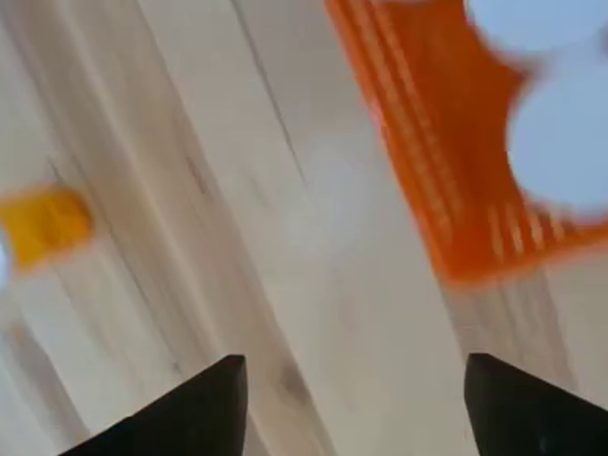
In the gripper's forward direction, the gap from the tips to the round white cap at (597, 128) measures 5.2cm.
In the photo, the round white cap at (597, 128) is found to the right of the gripper.
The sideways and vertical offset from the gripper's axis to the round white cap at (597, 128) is 6.9cm right and 4.9cm up.
